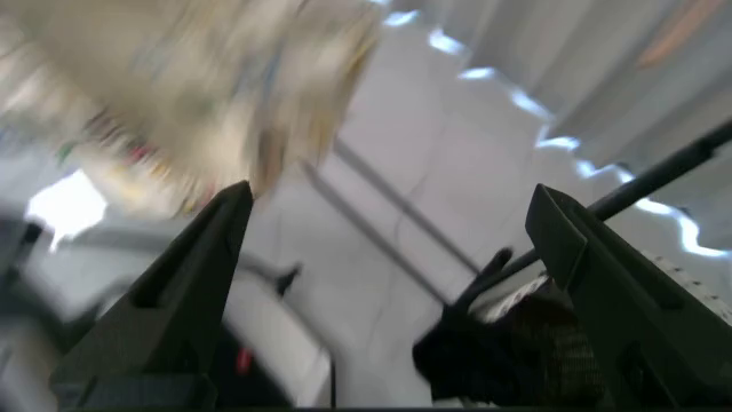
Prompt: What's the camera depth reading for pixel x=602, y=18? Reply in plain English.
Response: Maybe 88.5 centimeters.

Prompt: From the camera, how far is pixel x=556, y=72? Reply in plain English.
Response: Its depth is about 108.8 centimeters.

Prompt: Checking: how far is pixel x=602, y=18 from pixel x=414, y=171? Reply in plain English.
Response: Around 62.0 centimeters.

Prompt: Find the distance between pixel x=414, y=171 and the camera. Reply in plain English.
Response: 118.9 centimeters from the camera.

